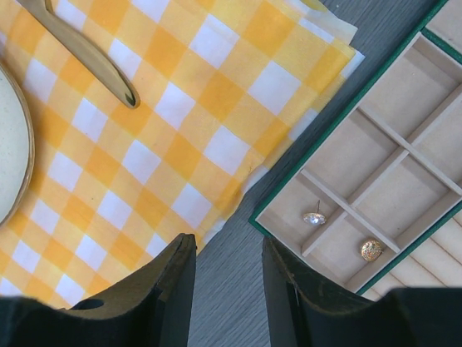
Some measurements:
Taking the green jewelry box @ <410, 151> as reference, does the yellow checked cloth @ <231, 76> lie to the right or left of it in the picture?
left
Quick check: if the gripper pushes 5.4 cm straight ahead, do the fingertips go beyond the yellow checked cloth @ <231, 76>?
no
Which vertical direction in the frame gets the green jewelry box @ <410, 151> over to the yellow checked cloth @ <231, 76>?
up
